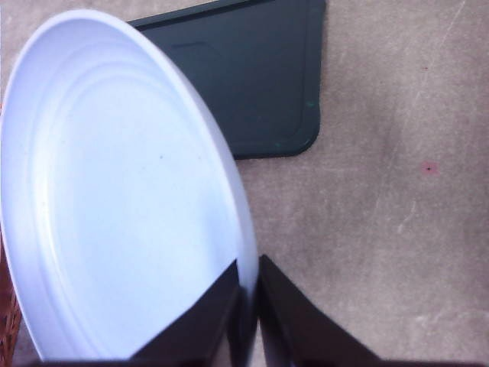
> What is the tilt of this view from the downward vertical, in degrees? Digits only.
28
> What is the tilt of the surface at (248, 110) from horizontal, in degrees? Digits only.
1
